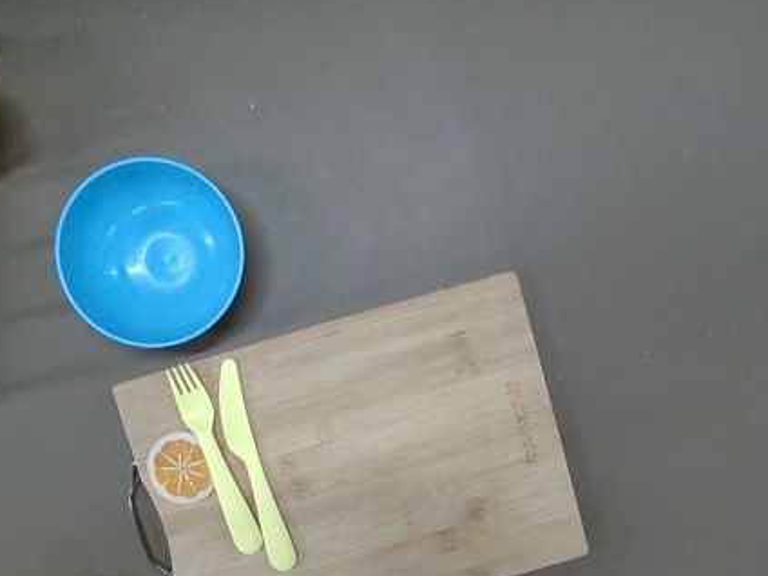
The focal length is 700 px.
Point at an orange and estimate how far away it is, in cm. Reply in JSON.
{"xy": [180, 471], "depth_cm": 54.7}
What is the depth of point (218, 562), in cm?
55.7
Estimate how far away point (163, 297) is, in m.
0.54
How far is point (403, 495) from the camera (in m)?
0.56
